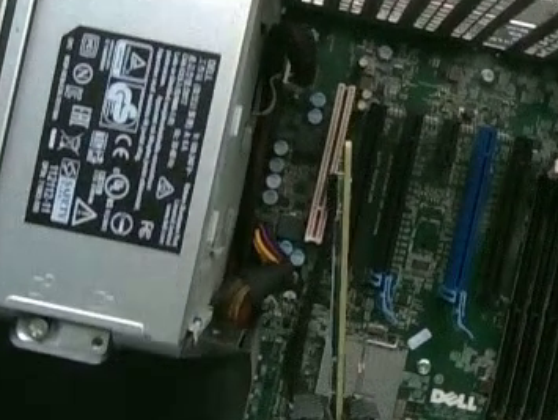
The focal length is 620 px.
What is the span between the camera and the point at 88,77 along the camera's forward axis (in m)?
0.197

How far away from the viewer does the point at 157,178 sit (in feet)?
0.651

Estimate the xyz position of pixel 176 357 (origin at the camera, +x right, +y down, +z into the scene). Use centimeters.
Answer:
(-3.3, 4.8, 20.1)

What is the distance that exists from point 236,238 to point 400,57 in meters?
0.135

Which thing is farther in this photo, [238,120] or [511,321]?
[511,321]

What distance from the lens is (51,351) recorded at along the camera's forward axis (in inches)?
7.84

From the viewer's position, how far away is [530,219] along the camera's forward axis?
34.1cm

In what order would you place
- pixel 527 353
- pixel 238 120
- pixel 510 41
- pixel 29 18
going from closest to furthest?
pixel 29 18 < pixel 238 120 < pixel 510 41 < pixel 527 353

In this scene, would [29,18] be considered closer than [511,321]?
Yes

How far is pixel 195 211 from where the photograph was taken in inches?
7.84

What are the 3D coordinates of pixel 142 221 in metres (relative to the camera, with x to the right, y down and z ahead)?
(-0.043, 0.004, 0.199)

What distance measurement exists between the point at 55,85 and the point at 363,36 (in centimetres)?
19.6

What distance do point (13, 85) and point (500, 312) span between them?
27.2cm

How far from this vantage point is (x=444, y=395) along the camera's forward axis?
0.343m

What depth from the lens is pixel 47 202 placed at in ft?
0.650

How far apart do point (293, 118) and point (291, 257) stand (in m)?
0.076

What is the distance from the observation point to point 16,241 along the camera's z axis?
19.9cm

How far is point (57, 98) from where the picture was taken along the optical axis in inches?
7.76

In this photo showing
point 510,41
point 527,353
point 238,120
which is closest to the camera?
point 238,120

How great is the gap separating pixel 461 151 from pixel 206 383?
0.671ft

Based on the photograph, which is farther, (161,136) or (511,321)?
(511,321)

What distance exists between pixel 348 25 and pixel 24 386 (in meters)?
0.245

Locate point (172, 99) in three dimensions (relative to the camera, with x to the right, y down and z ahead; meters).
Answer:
(-0.034, -0.035, 0.197)
